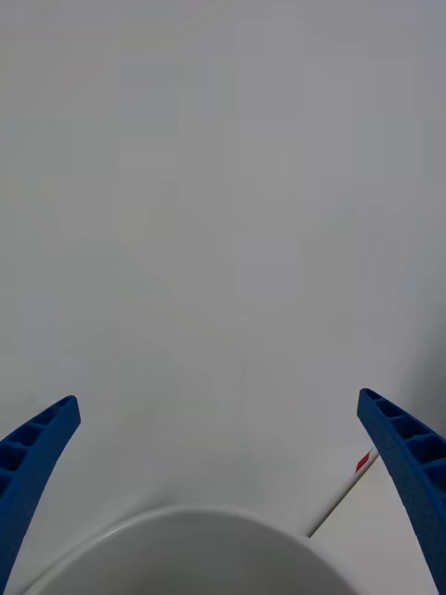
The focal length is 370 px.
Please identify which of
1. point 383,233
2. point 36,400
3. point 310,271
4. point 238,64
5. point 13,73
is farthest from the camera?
point 383,233

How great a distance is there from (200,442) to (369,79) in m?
0.324

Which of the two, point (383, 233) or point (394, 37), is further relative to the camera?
point (383, 233)

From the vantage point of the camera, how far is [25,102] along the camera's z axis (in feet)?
0.464

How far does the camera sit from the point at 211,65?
195 mm

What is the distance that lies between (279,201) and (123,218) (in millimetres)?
124

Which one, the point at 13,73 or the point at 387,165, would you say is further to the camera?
the point at 387,165

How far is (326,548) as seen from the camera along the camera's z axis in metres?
0.436

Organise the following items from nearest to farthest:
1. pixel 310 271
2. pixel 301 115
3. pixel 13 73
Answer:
pixel 13 73 → pixel 301 115 → pixel 310 271

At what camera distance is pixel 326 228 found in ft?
1.027

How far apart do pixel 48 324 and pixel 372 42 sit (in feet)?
1.064

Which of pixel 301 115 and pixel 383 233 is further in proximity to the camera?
pixel 383 233

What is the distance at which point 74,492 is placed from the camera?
0.201 m

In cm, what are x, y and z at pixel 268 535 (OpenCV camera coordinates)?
(3.0, 14.9, 22.8)

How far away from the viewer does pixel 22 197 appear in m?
0.149

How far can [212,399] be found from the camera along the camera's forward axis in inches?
10.34

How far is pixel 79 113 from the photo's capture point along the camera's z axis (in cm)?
15.6

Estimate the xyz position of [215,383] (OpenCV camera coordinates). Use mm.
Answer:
(-5, 60, 260)

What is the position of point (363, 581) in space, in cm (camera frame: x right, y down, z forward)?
(15.7, 31.1, 40.0)

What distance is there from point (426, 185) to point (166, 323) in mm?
392

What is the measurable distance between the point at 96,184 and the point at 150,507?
0.688 feet

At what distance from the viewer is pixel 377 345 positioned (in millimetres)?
458

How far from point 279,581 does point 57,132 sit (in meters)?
0.280
